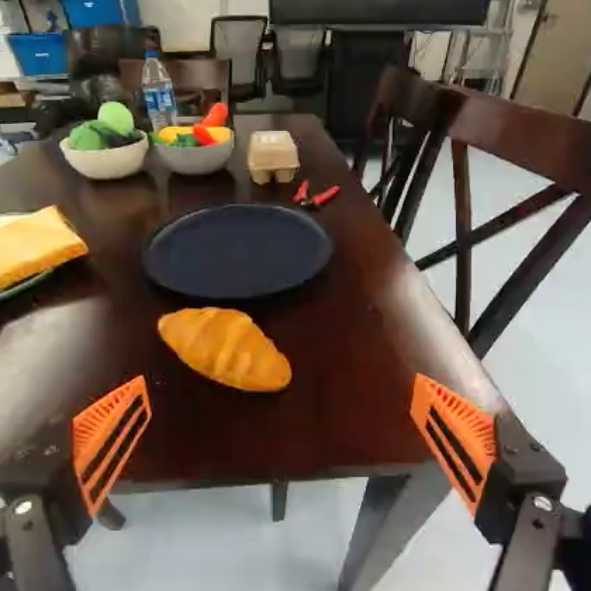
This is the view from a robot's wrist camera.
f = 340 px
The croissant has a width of six centimetres.
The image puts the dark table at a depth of twenty-eight centimetres.
